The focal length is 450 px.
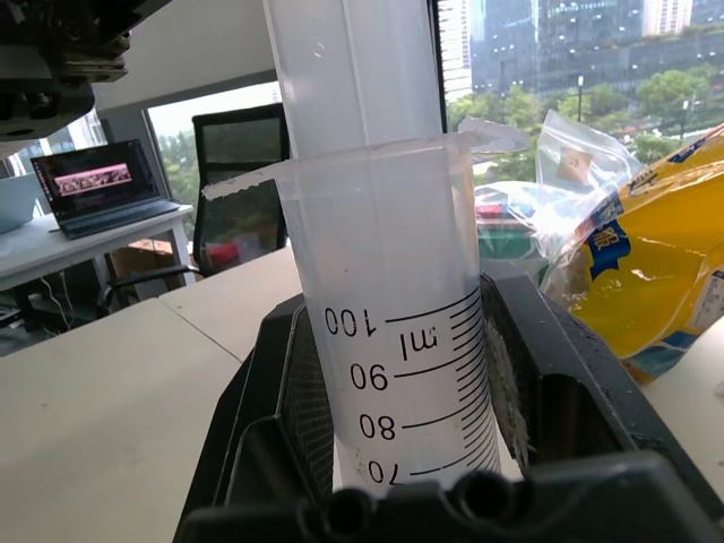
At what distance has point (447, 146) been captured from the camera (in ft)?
0.231

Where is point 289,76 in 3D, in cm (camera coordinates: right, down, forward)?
(-1.1, -3.2, 7.3)

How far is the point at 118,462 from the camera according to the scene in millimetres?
293

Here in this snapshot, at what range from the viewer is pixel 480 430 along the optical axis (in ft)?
0.274

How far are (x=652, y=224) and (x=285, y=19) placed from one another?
286 mm

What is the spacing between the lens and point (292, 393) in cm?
6.9

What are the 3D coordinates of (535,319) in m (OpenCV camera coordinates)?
(0.028, 0.008, 0.071)

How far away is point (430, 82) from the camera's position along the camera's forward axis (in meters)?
0.075

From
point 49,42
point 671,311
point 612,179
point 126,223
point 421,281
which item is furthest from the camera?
point 126,223

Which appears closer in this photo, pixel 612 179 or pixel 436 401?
pixel 436 401

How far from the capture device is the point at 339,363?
80mm

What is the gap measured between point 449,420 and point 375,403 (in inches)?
0.54

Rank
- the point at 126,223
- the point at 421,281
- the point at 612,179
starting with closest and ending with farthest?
1. the point at 421,281
2. the point at 612,179
3. the point at 126,223

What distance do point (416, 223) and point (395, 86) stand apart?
0.85 inches

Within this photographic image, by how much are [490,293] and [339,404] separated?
34 mm

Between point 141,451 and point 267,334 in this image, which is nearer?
point 267,334

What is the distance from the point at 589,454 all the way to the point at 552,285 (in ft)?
0.981

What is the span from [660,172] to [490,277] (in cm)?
29.0

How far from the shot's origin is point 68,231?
111.1cm

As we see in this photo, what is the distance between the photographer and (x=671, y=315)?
0.271m

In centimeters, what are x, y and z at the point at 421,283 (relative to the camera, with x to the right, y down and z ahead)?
(1.1, 0.2, 7.4)

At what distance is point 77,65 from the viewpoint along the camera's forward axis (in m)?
0.130
